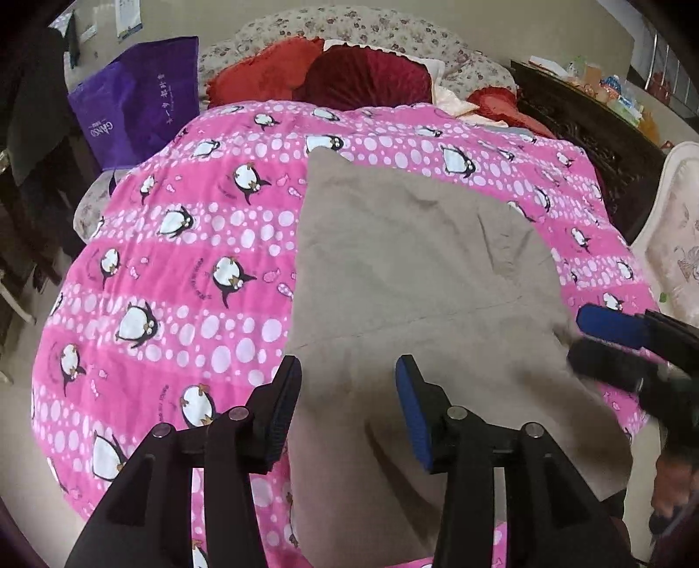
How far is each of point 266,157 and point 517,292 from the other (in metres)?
0.326

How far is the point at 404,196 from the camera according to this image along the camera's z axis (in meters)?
0.210

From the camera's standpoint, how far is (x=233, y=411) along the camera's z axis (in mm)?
77

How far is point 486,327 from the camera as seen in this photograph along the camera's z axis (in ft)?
0.532

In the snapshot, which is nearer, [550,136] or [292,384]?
[292,384]

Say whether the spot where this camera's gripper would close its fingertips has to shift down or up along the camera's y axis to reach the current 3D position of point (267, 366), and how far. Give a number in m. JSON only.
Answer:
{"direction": "down", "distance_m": 0.026}

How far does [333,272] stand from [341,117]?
0.376m

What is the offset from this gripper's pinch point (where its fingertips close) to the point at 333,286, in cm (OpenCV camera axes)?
(-1.0, -3.9, 4.7)

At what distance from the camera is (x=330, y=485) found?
104 millimetres

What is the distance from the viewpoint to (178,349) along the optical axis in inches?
8.00

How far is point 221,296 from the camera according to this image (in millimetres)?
239

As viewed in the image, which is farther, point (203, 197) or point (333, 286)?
point (203, 197)

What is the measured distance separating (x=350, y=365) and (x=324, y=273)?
2.67 inches

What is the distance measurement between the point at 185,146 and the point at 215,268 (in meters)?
0.257

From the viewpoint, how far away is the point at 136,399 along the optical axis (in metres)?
0.168

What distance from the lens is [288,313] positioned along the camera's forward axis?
9.35 inches

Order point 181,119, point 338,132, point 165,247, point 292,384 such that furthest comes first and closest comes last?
1. point 181,119
2. point 338,132
3. point 165,247
4. point 292,384

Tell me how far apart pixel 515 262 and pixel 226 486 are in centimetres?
21.6

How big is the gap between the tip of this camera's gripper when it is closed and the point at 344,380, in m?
0.016

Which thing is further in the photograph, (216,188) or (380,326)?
(216,188)

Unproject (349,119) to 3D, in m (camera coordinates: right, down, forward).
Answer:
(0.000, -0.310, 0.410)

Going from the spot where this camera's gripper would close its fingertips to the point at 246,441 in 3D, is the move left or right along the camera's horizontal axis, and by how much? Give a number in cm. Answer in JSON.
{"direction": "left", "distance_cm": 3.1}

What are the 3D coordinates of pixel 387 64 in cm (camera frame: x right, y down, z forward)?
(11.2, -67.7, 57.4)

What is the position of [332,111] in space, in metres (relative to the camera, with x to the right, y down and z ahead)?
(-0.032, -0.335, 0.413)

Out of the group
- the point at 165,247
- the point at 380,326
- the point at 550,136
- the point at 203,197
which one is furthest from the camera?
the point at 550,136

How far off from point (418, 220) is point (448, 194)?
35 millimetres

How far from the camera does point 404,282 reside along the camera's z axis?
0.179m
